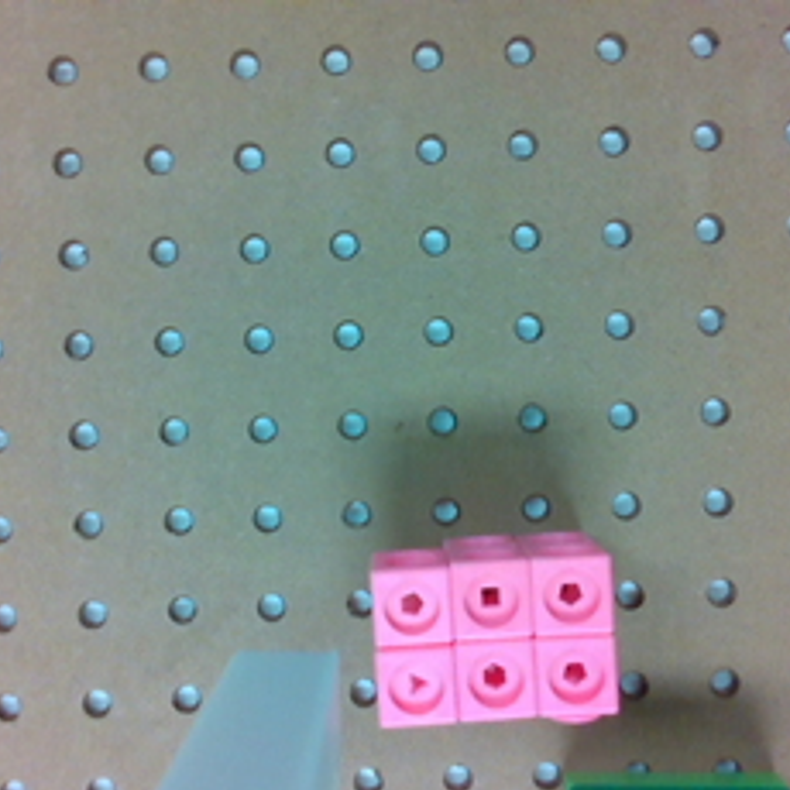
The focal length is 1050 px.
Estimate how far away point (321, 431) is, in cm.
28.9
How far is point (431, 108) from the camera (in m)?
0.287
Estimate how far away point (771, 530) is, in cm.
28.8
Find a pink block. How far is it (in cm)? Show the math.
Location: (417, 685)
Edge pixels: (380, 689), (456, 683)
Apparent span = sqrt((456 - 380)^2 + (689 - 683)^2) = 76 px
Physical span: about 1.8 cm
Depth = focal length * physical span / apparent span = 1050 * 1.8 / 76 = 24.9 cm
